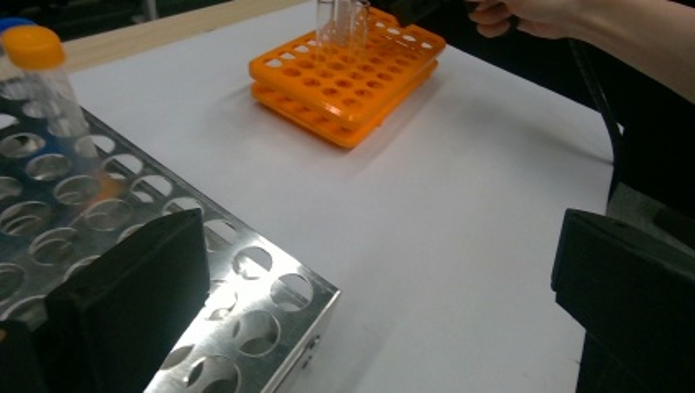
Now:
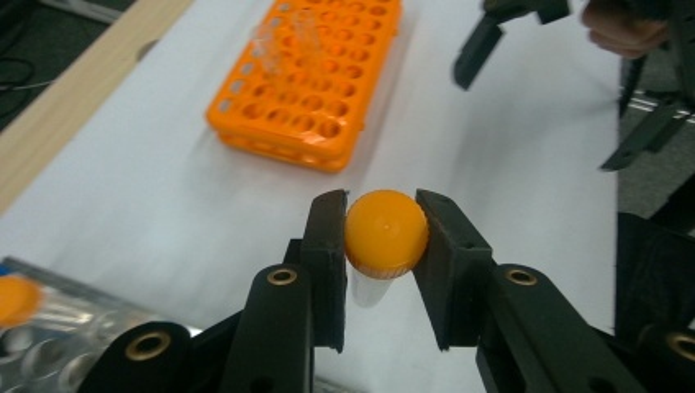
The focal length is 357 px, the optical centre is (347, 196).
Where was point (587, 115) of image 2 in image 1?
[579, 186]
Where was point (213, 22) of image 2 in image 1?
[279, 29]
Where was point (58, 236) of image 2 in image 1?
hidden
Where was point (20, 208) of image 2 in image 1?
hidden
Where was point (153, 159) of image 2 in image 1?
[185, 92]
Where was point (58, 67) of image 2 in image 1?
hidden
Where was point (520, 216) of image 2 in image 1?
[503, 239]
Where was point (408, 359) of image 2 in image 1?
[362, 320]
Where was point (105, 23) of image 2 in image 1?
hidden
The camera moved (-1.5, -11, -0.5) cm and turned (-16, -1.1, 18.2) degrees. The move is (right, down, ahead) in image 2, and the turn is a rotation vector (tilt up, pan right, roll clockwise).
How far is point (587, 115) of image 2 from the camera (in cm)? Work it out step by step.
In image 1: (579, 186)
Lens distortion: small
With the camera's turn undone = (579, 186) rotated by (16, 1.1, -18.2) degrees = (575, 1)
Disparity in y = 1 - 115 = -114 px
Pixels from centre = 1 - 196 = -195 px
Depth = (focal length × move down - pixels from centre × move ahead) / disparity = (357 × (-11) - (-195) × (-0.5)) / (-114) = (-3927 - 97.5) / (-114) = -4024.5 / (-114) = 35.3 cm
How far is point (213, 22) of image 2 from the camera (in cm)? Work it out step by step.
In image 1: (279, 29)
Lens distortion: small
With the camera's turn undone = (279, 29) rotated by (16, 1.1, -18.2) degrees = (199, -74)
Disparity in y = -74 - 22 = -96 px
Pixels from centre = -74 - 196 = -270 px
Depth = (focal length × move down - pixels from centre × move ahead) / disparity = (357 × (-11) - (-270) × (-0.5)) / (-96) = (-3927 - 135) / (-96) = -4062 / (-96) = 42.3 cm
